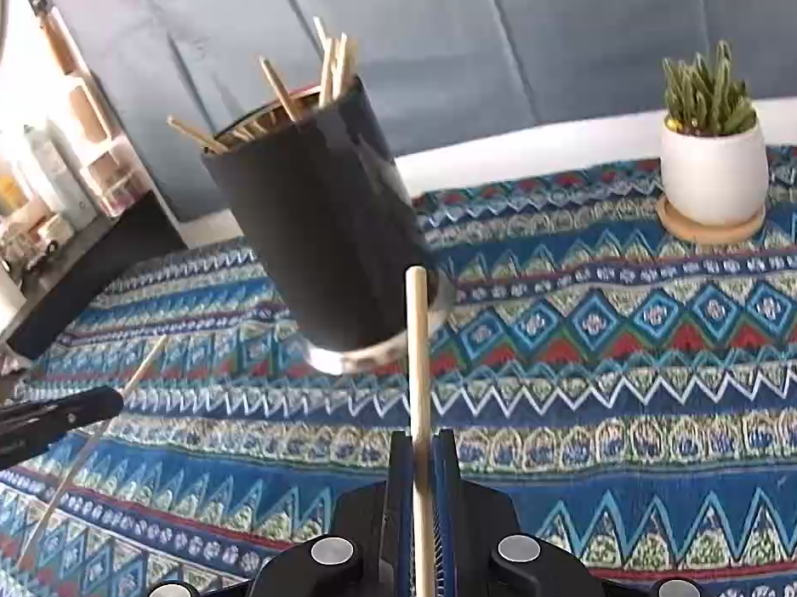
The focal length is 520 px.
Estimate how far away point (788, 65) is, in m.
0.375
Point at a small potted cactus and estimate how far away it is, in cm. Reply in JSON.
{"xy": [711, 134], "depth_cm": 28.1}
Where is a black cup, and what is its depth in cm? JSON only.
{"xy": [315, 191], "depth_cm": 27.3}
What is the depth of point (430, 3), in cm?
45.8
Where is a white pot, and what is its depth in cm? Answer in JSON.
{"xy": [711, 176], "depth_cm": 28.1}
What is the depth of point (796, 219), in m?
0.289
